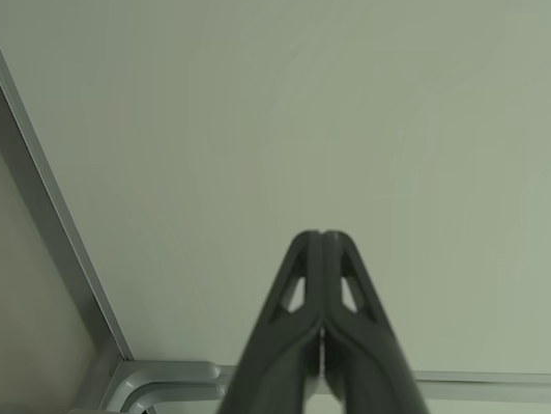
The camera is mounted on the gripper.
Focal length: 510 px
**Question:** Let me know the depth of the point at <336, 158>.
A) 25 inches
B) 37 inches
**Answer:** A) 25 inches

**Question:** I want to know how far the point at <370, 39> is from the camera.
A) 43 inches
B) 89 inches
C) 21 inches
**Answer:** C) 21 inches

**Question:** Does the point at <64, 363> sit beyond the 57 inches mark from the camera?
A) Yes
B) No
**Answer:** B) No

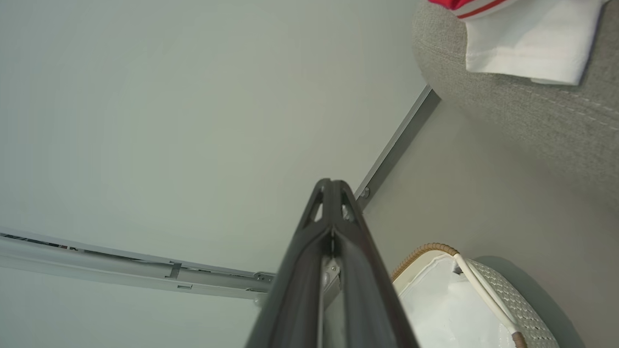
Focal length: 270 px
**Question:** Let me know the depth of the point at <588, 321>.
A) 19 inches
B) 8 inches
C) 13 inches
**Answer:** C) 13 inches

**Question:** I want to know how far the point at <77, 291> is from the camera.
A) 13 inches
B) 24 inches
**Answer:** B) 24 inches

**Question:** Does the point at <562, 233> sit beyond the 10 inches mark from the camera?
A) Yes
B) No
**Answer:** A) Yes

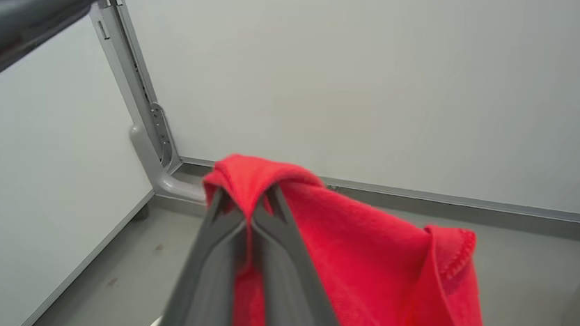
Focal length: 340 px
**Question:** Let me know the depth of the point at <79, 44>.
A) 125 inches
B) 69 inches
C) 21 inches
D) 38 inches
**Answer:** C) 21 inches

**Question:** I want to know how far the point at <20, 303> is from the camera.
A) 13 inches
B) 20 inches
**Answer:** B) 20 inches

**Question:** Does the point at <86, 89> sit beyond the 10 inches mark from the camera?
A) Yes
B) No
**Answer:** A) Yes

